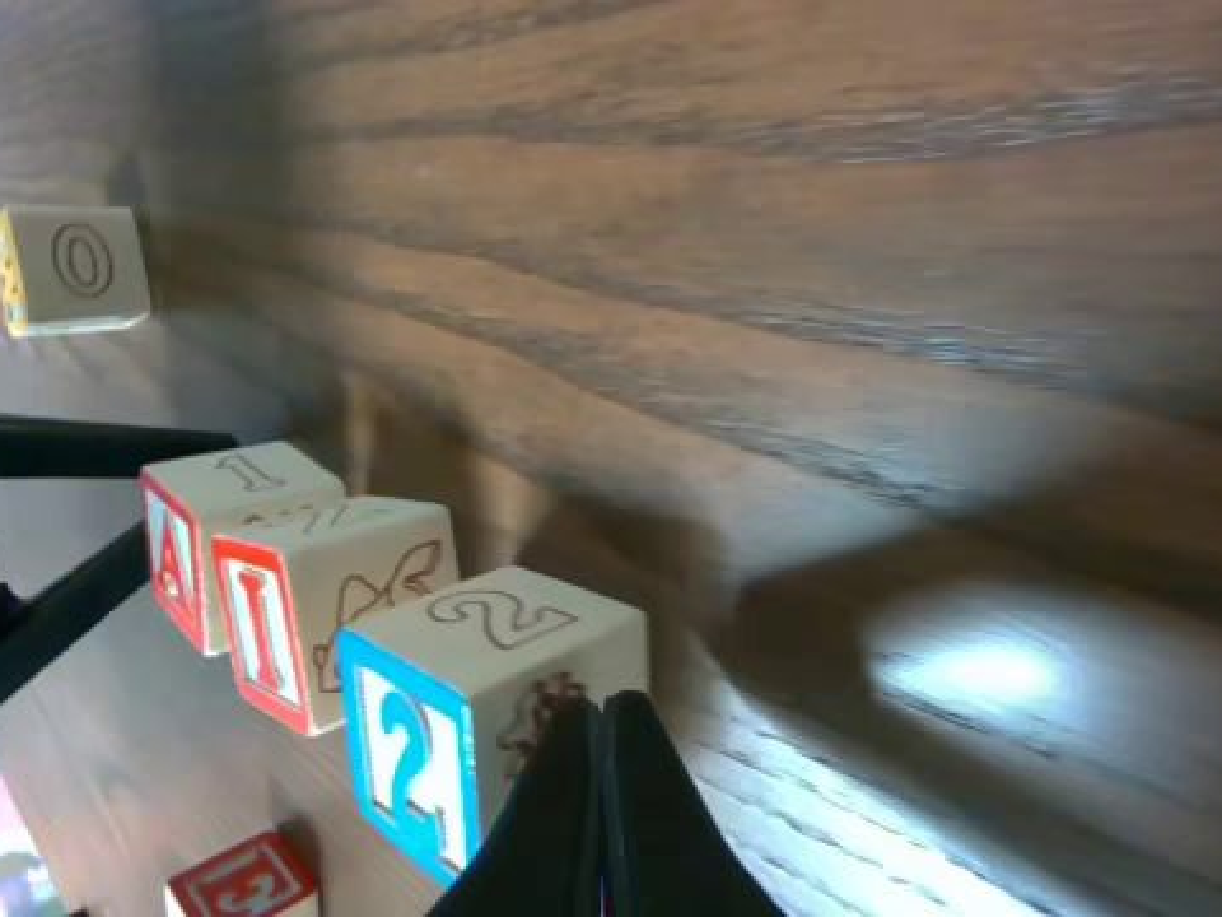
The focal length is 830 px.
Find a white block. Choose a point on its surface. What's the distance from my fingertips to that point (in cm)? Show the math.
Where the fingertips would meet: pixel (588, 758), depth ≈ 9.5 cm
White block: pixel (70, 263), depth ≈ 21.4 cm
Forward = object depth − fingertip depth = 21.4 − 9.5 = 11.9 cm
Right of the fingertips ≈ -13.6 cm
Down from the fingertips ≈ -8.5 cm
Total distance = √(forward² + right² + down²) = √(11.9² + (-13.6)² + (-8.5)²) = 20.0 cm
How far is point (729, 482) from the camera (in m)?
0.097
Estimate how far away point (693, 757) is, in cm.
10.9
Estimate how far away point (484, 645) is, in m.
0.101
